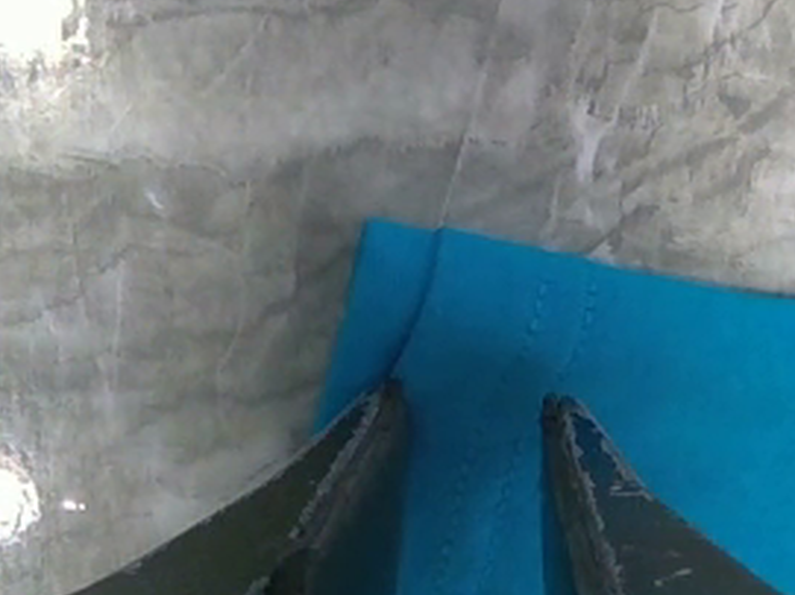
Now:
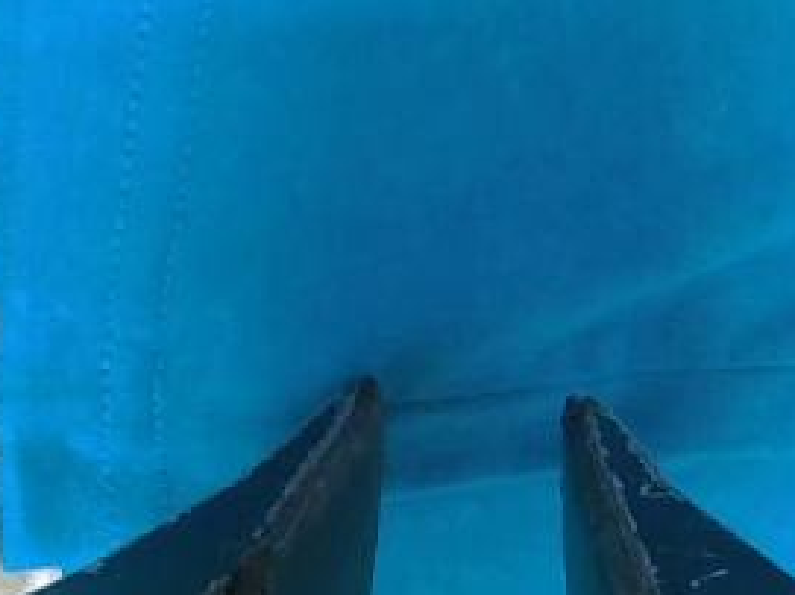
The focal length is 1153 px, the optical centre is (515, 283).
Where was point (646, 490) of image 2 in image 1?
on the gripper
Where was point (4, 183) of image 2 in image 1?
out of view
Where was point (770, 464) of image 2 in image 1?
out of view
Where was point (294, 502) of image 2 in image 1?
on the gripper
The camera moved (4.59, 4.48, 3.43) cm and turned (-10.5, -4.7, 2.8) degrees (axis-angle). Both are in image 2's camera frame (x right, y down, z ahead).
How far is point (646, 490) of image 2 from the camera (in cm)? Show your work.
In image 1: it moves with the camera, so can't triangulate
Depth by eye ~ 10.6 cm
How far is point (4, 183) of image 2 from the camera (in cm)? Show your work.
In image 1: out of view, so can't triangulate
Depth by eye ~ 13.7 cm
